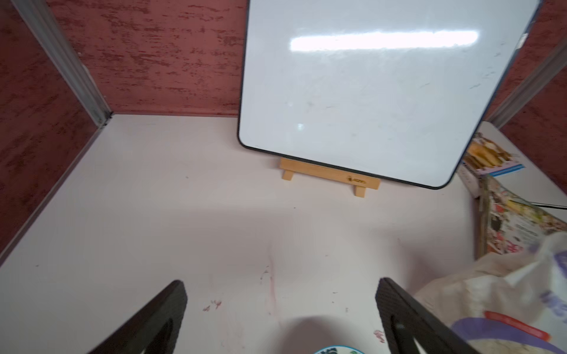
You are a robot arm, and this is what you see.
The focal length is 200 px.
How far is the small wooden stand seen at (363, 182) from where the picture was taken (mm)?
374
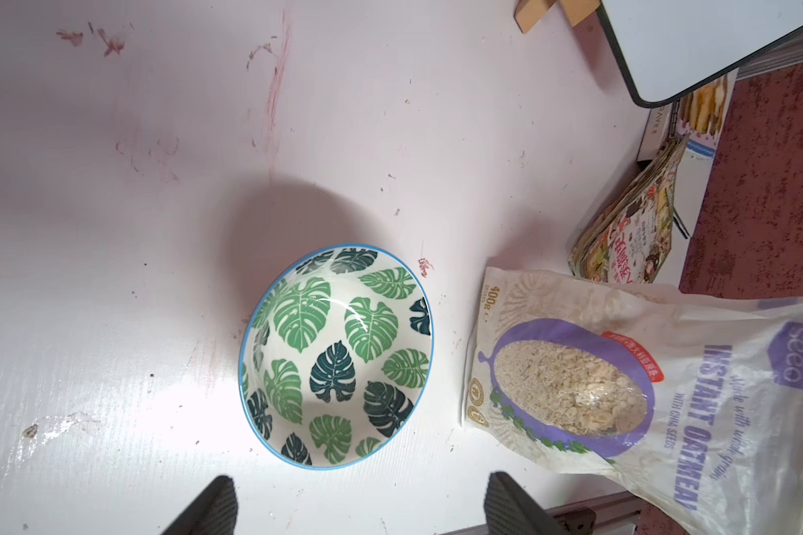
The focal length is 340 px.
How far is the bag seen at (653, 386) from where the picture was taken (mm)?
210
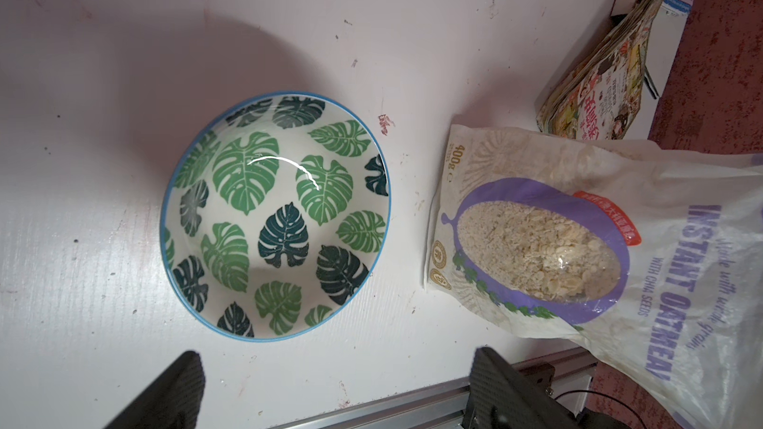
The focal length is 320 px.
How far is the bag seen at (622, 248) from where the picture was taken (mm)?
184
